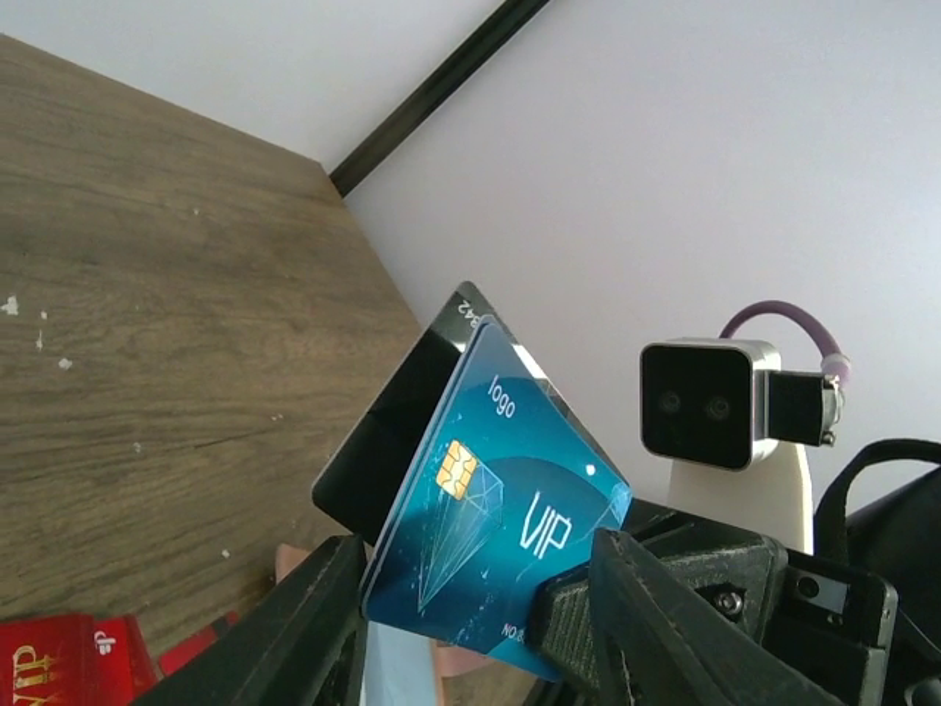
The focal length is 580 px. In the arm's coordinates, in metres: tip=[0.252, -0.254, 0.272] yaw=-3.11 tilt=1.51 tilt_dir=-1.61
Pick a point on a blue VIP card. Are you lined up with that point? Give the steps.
Blue VIP card: pixel (505, 499)
Going straight down, the gripper lands at: (377, 628)
Offset right in the image ≈ 0.014 m
Offset up in the image ≈ 0.030 m
Image right, in the arm's axes = (cos(yaw), sin(yaw)) = (cos(-3.11), sin(-3.11)) = (-1.000, -0.032)
Image up, in the arm's axes = (-sin(yaw), cos(yaw)) = (0.032, -1.000)
Move = offset right × image right + offset up × image up = 0.014 × (-1.000, -0.032) + 0.030 × (0.032, -1.000) = (-0.013, -0.030) m
Target = tip + move = (0.252, -0.254) + (-0.013, -0.030) = (0.239, -0.284) m
Distance to move = √((-0.013)² + (-0.030)²) = 0.033 m
Lined up (within 0.02 m)? 0.033 ≥ 0.02, so no
